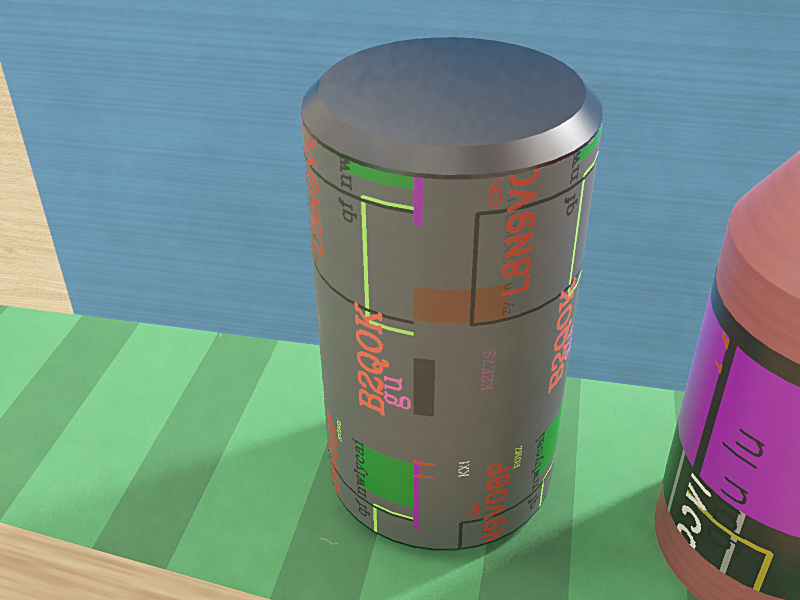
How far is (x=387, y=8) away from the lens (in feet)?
1.635

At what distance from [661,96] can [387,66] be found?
33.9 centimetres

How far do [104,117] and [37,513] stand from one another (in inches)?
15.20

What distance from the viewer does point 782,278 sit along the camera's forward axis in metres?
0.172

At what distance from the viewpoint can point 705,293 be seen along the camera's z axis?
1.862ft

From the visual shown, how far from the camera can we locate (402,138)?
17.1 cm

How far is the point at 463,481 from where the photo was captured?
0.219 meters

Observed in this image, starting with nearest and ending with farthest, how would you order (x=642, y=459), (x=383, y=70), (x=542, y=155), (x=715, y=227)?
(x=542, y=155), (x=383, y=70), (x=642, y=459), (x=715, y=227)

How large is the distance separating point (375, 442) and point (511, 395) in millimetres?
37

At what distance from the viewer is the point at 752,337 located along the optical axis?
18.2cm

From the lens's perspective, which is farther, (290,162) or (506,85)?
(290,162)

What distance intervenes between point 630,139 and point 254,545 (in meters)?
0.363

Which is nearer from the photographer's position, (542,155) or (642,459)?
(542,155)

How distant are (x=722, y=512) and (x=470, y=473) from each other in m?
0.060

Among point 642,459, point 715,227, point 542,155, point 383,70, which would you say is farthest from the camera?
point 715,227

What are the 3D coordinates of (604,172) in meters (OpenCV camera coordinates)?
(0.124, -0.077, 0.531)

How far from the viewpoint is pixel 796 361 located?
175 mm

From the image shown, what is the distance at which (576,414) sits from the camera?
0.927 ft

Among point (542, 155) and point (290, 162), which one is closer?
point (542, 155)

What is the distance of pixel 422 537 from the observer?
0.233 m

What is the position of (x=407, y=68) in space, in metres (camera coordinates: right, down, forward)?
(0.002, -0.052, 0.199)

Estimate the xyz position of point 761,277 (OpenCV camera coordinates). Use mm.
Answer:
(72, -5, 176)

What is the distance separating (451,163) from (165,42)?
0.423 meters
